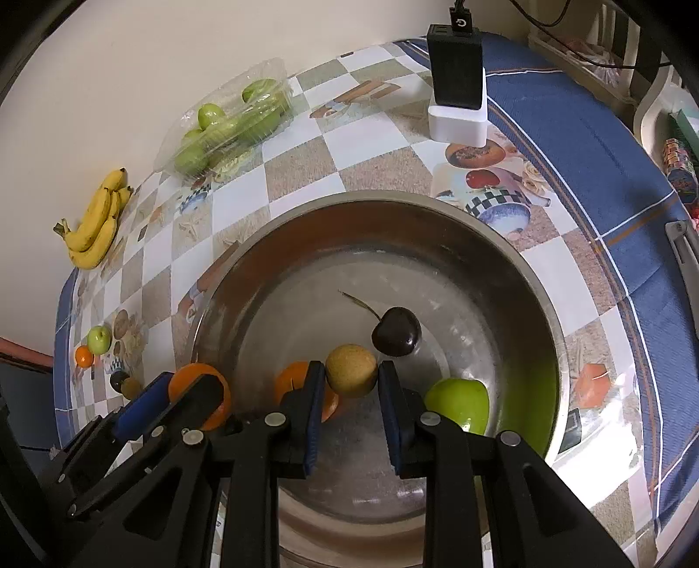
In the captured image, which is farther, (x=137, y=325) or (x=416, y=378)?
(x=137, y=325)

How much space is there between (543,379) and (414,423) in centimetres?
8.4

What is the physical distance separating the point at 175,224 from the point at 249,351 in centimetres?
20.3

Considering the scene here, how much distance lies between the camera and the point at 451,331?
151 mm

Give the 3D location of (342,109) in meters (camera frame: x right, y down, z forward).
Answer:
(-0.006, -0.205, 0.236)

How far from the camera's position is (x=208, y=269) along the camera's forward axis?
8.84 inches

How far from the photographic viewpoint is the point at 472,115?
0.156 metres

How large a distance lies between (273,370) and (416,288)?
11.2cm

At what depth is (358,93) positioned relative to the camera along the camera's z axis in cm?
23.9

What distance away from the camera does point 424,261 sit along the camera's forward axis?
16.3 centimetres

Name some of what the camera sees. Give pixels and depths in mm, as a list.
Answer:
- steel bowl [534, 283]: 113 mm
- small yellow-brown fruit [351, 370]: 118 mm

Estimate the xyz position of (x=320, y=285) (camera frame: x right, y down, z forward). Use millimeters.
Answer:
(-19, -11, 184)

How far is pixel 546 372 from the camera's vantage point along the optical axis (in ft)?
0.348

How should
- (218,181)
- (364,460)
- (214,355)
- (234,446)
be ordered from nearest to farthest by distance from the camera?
(234,446)
(364,460)
(214,355)
(218,181)

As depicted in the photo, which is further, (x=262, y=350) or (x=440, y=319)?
(x=262, y=350)

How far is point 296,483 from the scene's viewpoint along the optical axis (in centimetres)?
15.1

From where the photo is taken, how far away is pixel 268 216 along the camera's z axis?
0.717ft

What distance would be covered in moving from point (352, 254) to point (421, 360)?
8.2 centimetres
